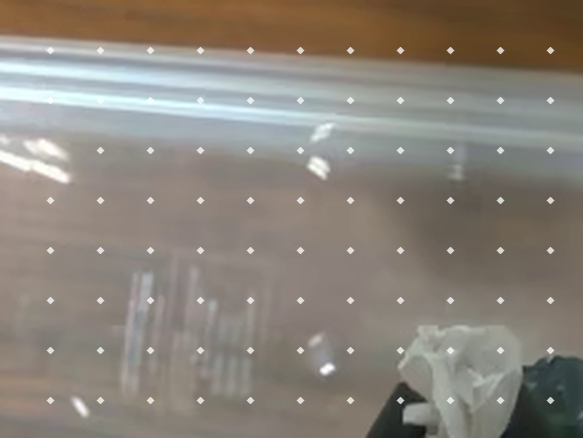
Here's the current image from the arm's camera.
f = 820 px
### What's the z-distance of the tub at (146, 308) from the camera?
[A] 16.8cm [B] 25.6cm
[B] 25.6cm

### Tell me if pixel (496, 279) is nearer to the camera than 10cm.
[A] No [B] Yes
[A] No

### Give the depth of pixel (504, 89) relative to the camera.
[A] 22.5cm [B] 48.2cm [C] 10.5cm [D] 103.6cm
[A] 22.5cm

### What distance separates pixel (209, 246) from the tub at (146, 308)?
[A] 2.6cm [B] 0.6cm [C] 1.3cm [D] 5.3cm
[A] 2.6cm

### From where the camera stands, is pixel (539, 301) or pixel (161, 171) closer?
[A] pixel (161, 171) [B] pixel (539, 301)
[B] pixel (539, 301)

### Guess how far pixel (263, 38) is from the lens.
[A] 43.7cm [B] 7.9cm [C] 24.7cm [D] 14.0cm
[C] 24.7cm

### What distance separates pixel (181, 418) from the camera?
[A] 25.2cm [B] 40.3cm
[A] 25.2cm

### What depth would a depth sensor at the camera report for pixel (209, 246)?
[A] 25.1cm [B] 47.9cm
[A] 25.1cm

